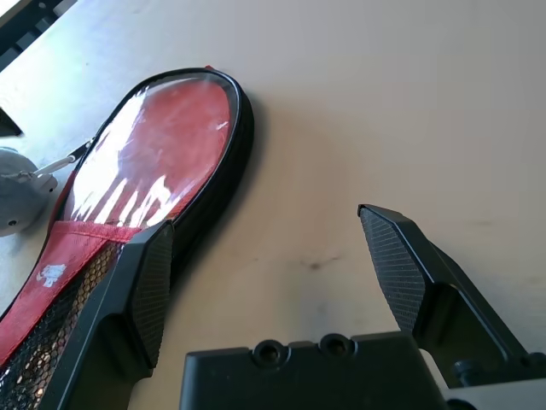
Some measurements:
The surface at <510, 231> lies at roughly 5.9 inches from the camera.
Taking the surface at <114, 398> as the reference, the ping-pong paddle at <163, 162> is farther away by 6.2 inches.
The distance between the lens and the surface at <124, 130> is 11.4 inches.
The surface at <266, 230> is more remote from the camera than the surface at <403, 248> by 4.3 inches.
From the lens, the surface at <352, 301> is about 6.4 inches away.
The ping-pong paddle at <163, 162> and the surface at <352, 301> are 6.3 inches apart.
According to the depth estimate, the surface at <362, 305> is 6.3 inches from the camera.
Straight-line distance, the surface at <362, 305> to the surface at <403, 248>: 2.9 inches.
